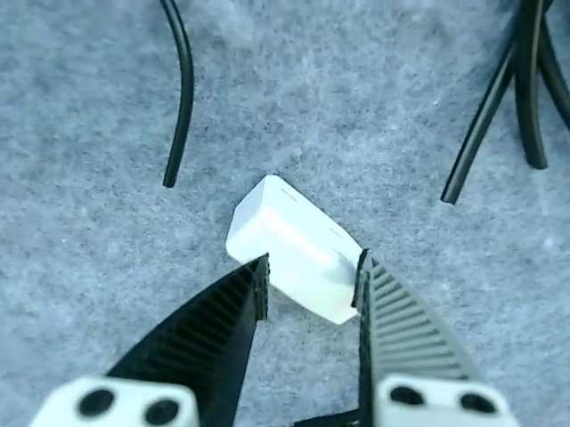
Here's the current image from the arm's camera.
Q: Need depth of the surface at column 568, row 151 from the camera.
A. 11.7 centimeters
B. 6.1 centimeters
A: A
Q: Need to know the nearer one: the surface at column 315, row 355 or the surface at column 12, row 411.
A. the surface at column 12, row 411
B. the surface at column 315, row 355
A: B
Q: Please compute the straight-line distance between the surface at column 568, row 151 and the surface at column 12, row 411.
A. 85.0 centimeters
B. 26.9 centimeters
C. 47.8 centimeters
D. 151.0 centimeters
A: B
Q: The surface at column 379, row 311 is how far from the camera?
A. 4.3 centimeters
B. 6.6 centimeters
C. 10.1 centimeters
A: C
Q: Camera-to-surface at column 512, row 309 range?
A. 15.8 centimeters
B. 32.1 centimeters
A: A
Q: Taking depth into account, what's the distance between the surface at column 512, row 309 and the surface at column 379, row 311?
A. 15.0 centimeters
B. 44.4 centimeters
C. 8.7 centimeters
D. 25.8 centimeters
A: C
